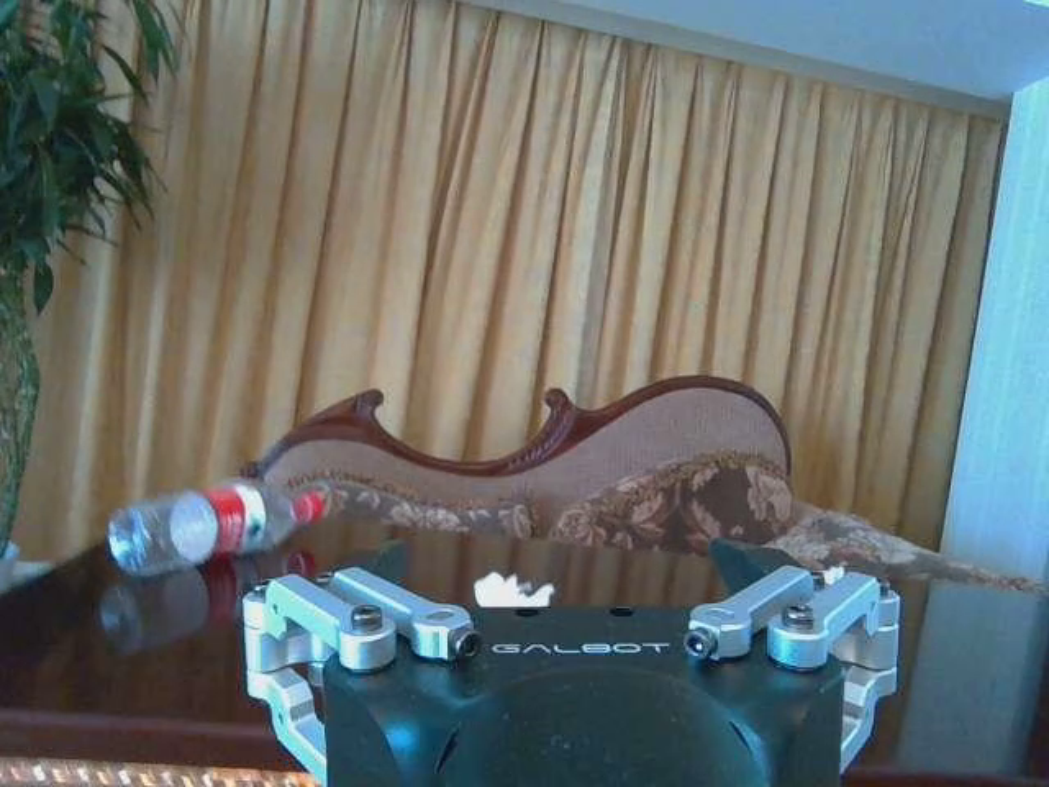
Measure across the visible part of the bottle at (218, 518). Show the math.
Real size: about 6.1 cm
Opposite edges: (212, 490), (227, 555)
Size in pixels = sqrt((227 - 212)^2 + (555 - 490)^2) = 67 px
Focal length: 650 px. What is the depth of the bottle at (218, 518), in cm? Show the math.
Depth = focal length * real size / size in pixels = 650 * 6.1 / 67 = 59.2 cm
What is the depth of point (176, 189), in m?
2.293
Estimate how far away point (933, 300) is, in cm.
276.9
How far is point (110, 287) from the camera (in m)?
2.273
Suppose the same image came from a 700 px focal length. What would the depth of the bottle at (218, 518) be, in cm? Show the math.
Depth = focal length * real size / size in pixels = 700 * 6.1 / 67 = 63.7 cm
